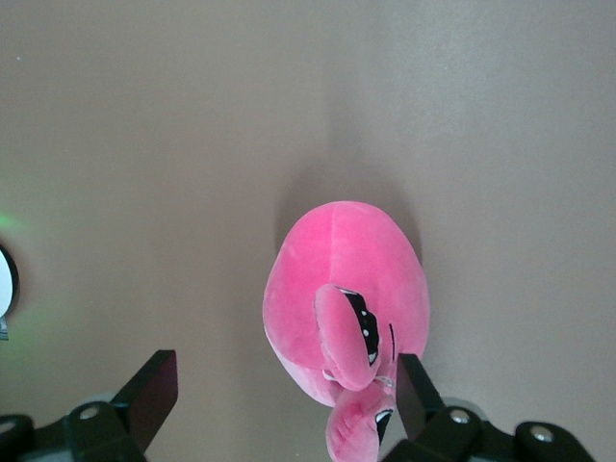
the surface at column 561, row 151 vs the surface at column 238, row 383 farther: surface at column 238, row 383
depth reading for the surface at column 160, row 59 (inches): 16.4
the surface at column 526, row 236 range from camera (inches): 13.7
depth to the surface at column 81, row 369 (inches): 21.0
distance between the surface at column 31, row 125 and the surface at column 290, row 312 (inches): 17.6
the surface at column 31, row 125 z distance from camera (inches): 19.0
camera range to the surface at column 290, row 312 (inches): 11.3
